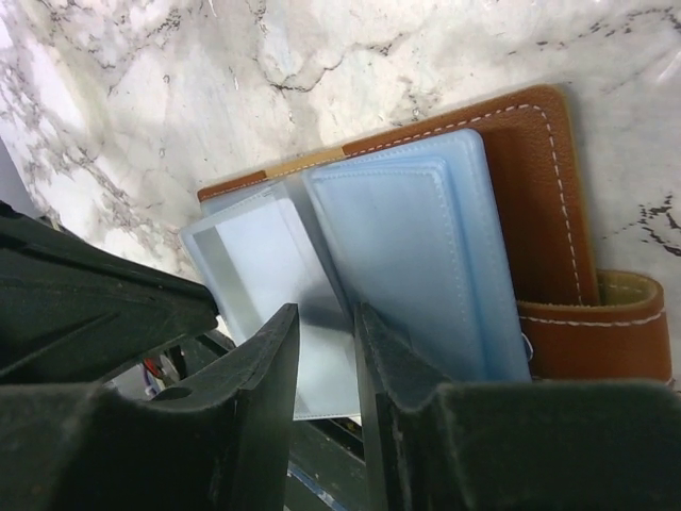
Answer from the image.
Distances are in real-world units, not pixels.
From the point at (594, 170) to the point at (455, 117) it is 3.1 centimeters.
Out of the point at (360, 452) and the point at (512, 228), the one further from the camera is the point at (360, 452).
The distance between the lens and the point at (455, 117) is 9.4 centimeters.
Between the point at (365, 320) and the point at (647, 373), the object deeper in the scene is the point at (365, 320).
